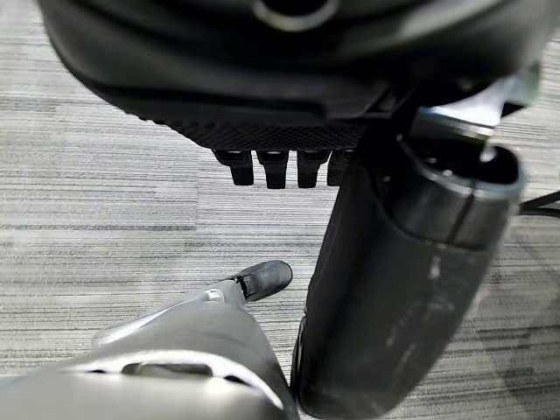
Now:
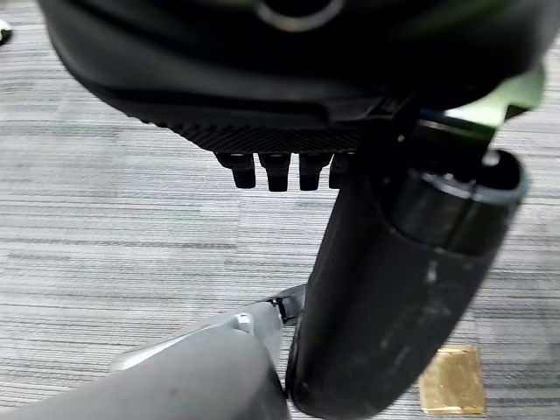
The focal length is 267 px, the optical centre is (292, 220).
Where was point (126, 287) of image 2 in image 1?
[79, 272]
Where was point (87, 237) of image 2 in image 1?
[29, 222]
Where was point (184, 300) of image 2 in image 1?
[143, 282]
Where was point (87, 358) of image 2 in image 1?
[42, 344]
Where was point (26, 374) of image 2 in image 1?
out of view
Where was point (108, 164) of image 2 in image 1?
[47, 141]
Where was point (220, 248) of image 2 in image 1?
[179, 229]
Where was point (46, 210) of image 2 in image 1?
out of view
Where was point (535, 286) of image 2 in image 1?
hidden
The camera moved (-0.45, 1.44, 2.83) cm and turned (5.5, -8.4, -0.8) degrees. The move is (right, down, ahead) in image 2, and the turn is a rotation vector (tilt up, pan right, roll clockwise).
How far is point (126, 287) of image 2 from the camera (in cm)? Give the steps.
Match in image 1: (79, 272)
Lens distortion: small
Corrected for the turn = (79, 272) rotated by (-5.5, 8.4, 0.8) degrees = (132, 290)
Disparity in x = 132 − 126 = 6 px, too small to triangulate
Estimated depth ≈ 55.9 cm
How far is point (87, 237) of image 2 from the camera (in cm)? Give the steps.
Match in image 1: (29, 222)
Lens distortion: small
Corrected for the turn = (29, 222) rotated by (-5.5, 8.4, 0.8) degrees = (96, 243)
Disparity in x = 96 − 87 = 9 px, too small to triangulate
Estimated depth ≈ 59.0 cm
